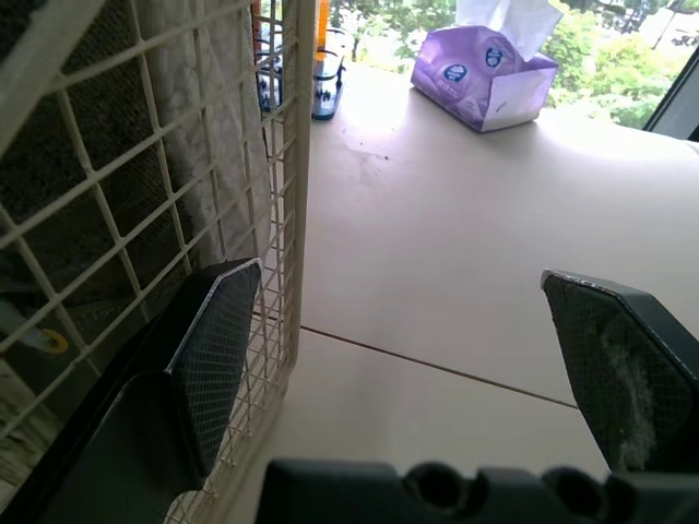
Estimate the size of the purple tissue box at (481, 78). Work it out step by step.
True size ≈ 15.4 cm
Opposite edges: (422, 48), (540, 108)
Apparent size = √((540 − 422)² + (108 − 48)²) = 132 px
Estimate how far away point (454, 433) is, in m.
0.212
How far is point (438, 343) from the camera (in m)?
0.248
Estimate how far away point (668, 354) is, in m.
0.062
